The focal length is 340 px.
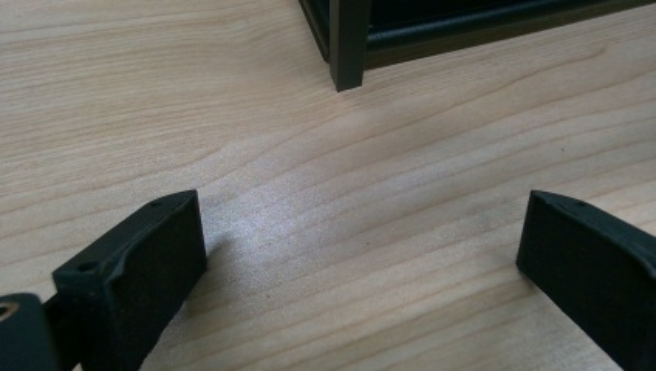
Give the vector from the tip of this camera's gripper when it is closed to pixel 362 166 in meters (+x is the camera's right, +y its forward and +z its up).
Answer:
(0.004, 0.023, 0.016)

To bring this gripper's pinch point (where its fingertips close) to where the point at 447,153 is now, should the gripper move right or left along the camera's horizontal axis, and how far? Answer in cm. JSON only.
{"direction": "right", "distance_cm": 3.9}

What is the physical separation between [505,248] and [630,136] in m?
0.077

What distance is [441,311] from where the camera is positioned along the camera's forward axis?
0.374ft

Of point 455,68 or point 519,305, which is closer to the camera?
point 519,305

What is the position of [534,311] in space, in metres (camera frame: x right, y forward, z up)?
(0.070, 0.113, -0.043)

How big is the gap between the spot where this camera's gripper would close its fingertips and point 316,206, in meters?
0.021

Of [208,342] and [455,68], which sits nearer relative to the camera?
[208,342]

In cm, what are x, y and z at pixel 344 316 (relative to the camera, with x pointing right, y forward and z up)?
(0.5, 11.4, -4.4)

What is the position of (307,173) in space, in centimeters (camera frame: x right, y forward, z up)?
(-0.9, 13.6, 0.5)

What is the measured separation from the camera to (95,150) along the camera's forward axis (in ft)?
0.473

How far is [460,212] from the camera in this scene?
127 mm

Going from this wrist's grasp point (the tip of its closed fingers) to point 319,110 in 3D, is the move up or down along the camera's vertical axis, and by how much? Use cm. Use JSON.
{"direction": "up", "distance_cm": 4.1}

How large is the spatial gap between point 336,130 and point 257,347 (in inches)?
3.49

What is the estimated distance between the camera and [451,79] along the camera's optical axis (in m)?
0.155

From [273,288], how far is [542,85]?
14.7 centimetres

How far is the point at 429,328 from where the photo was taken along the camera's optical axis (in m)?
0.112

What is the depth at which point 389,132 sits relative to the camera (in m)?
0.144

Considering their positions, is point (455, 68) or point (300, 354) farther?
point (455, 68)

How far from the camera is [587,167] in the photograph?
0.435 ft

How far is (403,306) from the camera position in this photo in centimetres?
11.5

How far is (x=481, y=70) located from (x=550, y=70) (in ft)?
0.106

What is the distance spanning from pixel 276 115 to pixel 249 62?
0.112 ft

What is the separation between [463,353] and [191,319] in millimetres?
91

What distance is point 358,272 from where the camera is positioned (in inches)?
4.72
